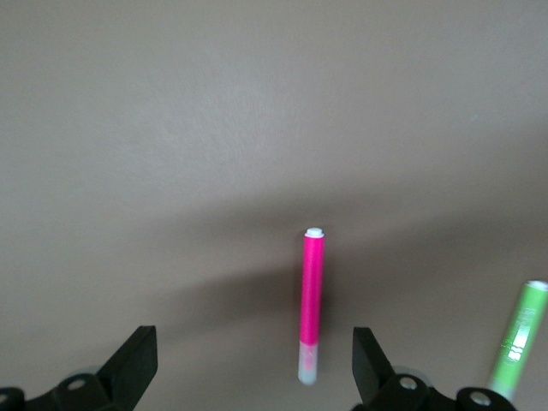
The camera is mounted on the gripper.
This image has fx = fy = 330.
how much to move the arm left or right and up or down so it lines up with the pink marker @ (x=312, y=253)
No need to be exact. 4 cm right, then 2 cm up.
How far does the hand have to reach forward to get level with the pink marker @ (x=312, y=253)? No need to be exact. ~10 cm.
